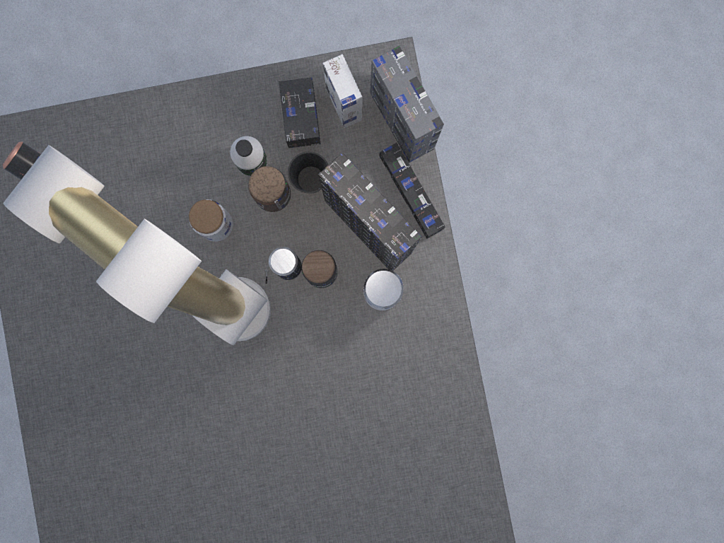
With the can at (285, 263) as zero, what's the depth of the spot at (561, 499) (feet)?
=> Roughly 2.8 feet
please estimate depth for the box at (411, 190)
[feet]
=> Roughly 6.0 feet
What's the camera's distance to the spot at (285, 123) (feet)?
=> Roughly 6.0 feet
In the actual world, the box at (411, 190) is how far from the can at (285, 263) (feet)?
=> Roughly 1.0 feet
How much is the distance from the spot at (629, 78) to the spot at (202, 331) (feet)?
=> Roughly 4.9 feet
